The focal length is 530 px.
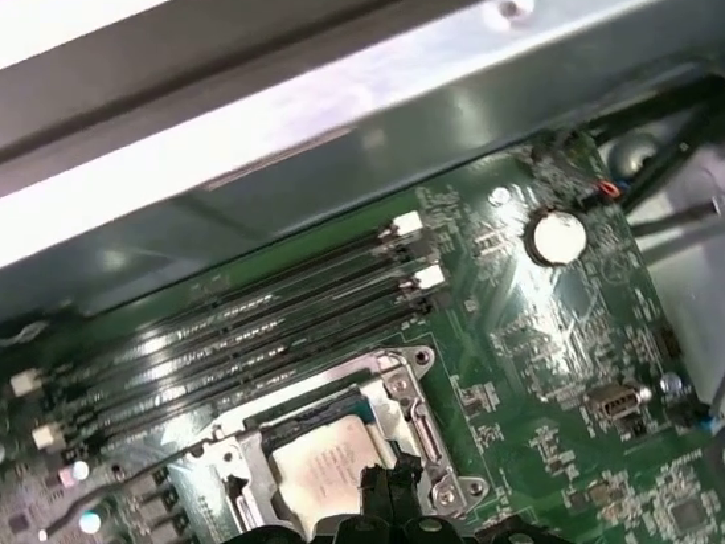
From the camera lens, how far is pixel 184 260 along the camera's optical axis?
6.76 inches

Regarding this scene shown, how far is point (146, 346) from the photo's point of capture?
0.660ft

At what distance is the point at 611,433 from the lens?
8.24 inches

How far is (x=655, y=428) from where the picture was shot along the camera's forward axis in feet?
0.69

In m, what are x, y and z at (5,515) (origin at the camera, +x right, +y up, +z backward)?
(-0.140, -0.096, -0.199)

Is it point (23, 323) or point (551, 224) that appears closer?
point (23, 323)

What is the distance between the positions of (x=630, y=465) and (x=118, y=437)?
0.20 meters

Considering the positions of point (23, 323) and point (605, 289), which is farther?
point (605, 289)

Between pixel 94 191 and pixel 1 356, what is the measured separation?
189 mm

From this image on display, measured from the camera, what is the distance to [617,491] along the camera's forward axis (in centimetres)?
20.8

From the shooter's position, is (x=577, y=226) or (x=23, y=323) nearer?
(x=23, y=323)

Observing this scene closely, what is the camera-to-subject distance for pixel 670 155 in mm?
221

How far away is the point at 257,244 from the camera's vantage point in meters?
0.20

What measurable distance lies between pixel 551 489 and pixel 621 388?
0.05 m

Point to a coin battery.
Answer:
(556,237)

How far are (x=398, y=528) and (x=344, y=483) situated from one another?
0.292 ft

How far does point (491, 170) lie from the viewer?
0.687 ft

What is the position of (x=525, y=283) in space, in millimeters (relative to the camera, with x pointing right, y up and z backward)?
(65, -5, -209)

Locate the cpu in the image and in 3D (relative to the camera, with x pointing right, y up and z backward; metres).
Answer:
(320,467), at (-0.016, -0.074, -0.196)
